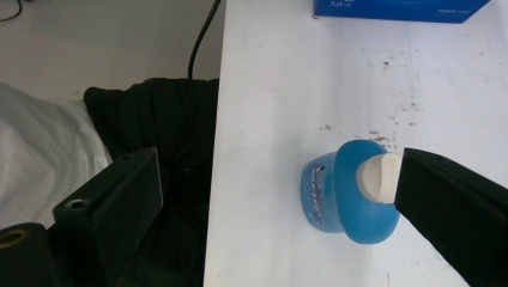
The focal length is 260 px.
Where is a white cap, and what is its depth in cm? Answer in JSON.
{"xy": [378, 171], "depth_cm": 17.0}
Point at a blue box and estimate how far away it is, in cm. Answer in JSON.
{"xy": [433, 12], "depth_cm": 40.2}
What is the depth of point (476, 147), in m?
0.37
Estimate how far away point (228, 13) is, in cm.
42.4
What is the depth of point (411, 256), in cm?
33.9
